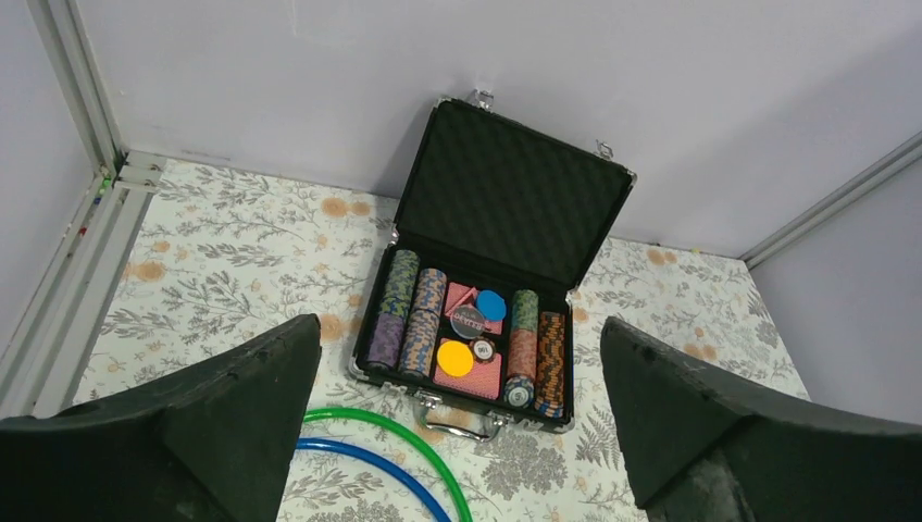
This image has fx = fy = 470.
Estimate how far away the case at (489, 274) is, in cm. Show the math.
True size ≈ 28.3 cm
Opposite edges: (389, 244), (567, 298)
Size in the image = √((567 - 389)² + (298 - 244)²) = 186 px
Distance from the camera = focal length × true size / size in the image = 470 × 28.3 / 186 = 71.5 cm
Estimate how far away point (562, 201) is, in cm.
67.0
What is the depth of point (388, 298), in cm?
60.9
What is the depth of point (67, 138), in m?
0.562
